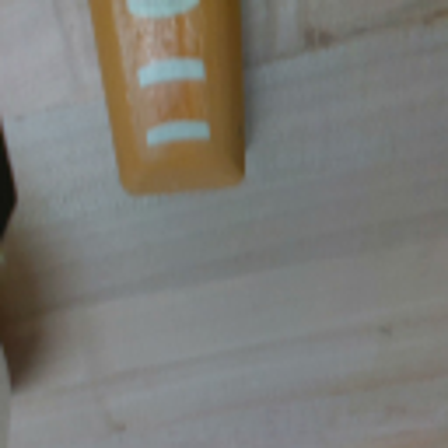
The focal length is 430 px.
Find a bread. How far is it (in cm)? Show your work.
Position in the image: (173, 92)
Edge pixels: (107, 98), (244, 92)
Apparent size = √((244 - 107)² + (98 - 92)²) = 137 px
Physical size ≈ 4.4 cm
Distance = focal length · physical size / apparent size = 430 · 4.4 / 137 = 13.8 cm
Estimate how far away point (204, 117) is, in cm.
13.8
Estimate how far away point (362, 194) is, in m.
0.18
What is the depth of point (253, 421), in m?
0.24
